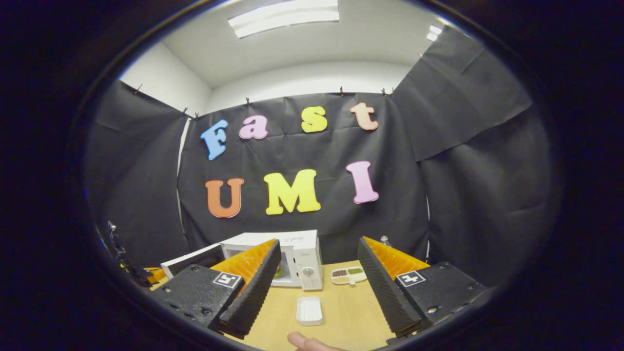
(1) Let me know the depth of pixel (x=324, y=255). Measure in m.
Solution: Around 0.876m.
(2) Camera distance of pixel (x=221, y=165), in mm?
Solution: Around 989mm.
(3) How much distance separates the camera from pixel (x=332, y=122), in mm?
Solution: Around 1077mm.
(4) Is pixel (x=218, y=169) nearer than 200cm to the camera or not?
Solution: Yep.
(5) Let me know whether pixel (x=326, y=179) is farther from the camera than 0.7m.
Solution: Yep.
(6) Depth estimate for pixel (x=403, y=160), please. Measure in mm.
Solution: Around 940mm.
